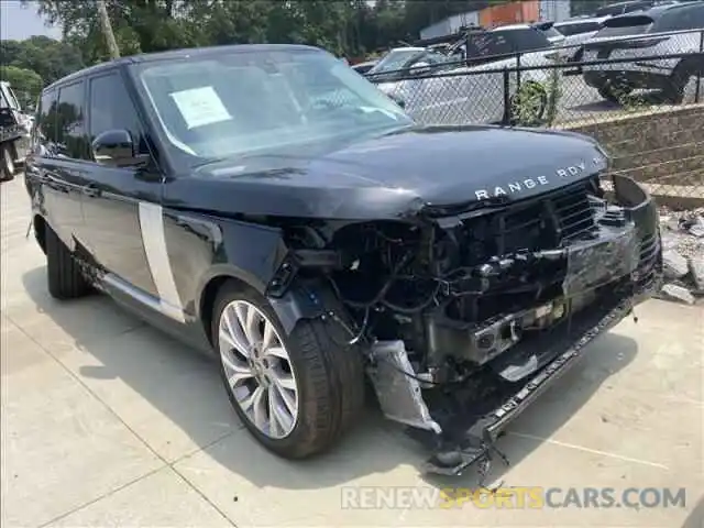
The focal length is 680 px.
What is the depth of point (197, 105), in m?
3.56
